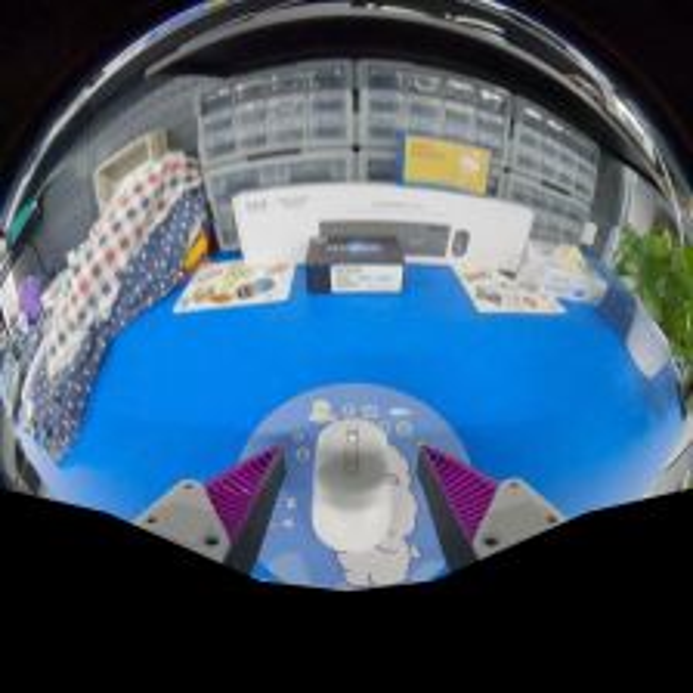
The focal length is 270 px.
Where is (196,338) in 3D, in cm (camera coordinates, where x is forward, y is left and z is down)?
(34.3, 21.4, -1.0)

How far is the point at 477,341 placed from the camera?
33.0 cm

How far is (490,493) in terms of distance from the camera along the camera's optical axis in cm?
8.9

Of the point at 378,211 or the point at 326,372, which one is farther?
the point at 378,211

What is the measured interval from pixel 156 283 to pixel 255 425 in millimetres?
340

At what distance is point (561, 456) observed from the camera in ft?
0.681

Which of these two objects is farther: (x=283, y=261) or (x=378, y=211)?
(x=283, y=261)

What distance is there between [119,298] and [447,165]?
592 millimetres

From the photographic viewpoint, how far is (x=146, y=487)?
0.193 metres

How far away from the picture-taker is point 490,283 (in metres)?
0.426

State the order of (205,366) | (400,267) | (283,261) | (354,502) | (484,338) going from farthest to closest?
(283,261) → (400,267) → (484,338) → (205,366) → (354,502)

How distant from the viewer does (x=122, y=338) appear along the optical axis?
0.349 metres

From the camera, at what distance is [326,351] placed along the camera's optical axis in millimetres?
324

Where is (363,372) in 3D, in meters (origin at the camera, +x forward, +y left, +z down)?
(0.300, -0.018, 0.030)

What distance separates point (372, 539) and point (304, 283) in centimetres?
36.9

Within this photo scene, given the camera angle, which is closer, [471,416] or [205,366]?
[471,416]

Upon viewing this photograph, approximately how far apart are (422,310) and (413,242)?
5.48 inches

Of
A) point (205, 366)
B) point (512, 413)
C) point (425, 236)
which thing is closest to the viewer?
point (512, 413)

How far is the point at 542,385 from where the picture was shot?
27.7cm

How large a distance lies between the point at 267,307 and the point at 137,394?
23.0 centimetres

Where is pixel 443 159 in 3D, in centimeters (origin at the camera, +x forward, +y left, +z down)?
(31.9, -14.7, -28.3)

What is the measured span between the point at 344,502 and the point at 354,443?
49 millimetres

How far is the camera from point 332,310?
0.376 metres
